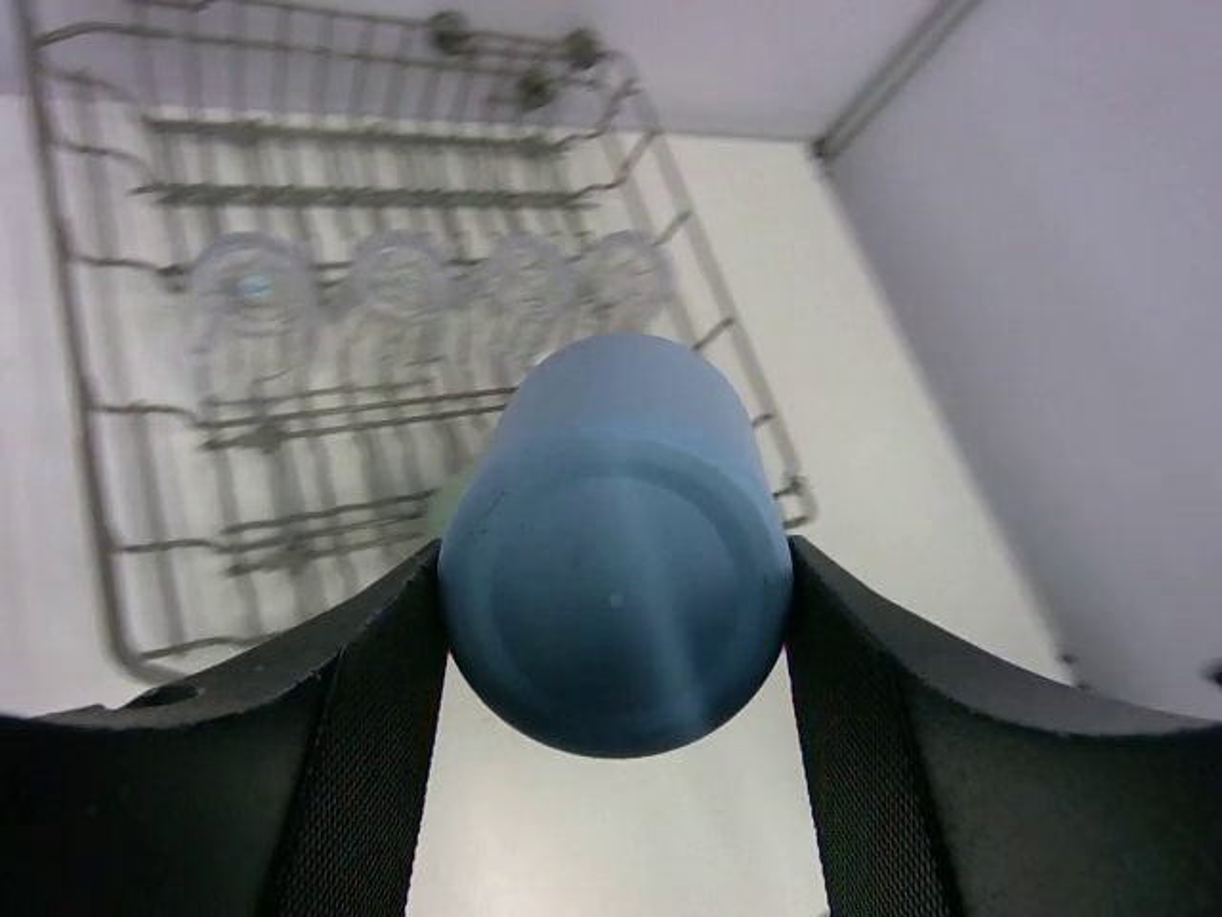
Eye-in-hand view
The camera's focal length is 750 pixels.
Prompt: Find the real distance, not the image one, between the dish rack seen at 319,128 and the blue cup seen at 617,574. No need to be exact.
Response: around 60 cm

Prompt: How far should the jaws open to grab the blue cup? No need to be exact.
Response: around 6 cm

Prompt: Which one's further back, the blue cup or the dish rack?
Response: the dish rack

